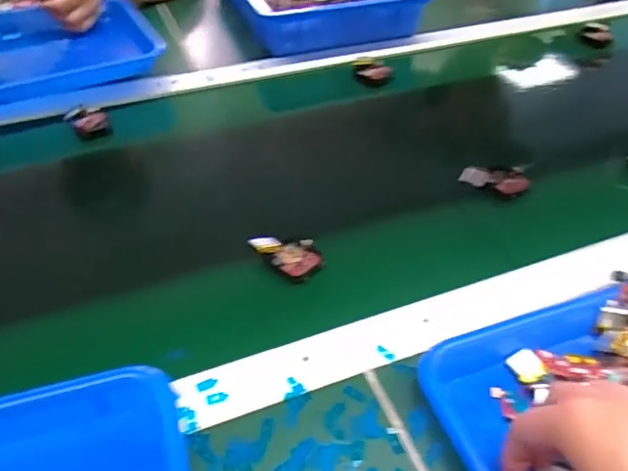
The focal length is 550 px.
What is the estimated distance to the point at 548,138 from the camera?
1344 millimetres

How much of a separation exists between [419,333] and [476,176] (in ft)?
0.657

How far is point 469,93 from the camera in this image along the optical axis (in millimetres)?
1067

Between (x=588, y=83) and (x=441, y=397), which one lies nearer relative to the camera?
(x=441, y=397)

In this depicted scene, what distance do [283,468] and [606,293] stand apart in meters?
0.264

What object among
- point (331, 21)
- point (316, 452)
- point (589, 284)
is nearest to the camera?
point (316, 452)

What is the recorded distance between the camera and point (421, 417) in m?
0.363

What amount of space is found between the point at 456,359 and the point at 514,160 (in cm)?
87.4

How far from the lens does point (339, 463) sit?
34.0 cm

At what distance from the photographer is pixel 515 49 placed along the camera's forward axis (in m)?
1.014

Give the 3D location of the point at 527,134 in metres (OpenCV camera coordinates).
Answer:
(0.530, -0.251, 1.355)

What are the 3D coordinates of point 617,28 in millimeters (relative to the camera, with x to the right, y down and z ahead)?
(658, -448, 1182)

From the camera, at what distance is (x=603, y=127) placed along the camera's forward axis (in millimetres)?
1279

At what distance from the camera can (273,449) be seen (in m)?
0.345

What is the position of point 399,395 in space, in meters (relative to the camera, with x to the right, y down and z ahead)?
(0.059, 0.110, 0.376)

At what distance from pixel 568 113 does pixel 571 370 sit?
108.7 cm

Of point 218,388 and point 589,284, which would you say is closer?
point 218,388

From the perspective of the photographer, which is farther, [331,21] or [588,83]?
[588,83]

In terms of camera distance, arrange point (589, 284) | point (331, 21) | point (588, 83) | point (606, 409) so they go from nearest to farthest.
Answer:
point (606, 409) < point (589, 284) < point (331, 21) < point (588, 83)

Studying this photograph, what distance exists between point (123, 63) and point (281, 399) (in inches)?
18.69

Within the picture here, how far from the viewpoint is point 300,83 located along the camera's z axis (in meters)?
0.711

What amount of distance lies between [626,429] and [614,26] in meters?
1.191

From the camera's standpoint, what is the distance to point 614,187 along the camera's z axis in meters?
0.566
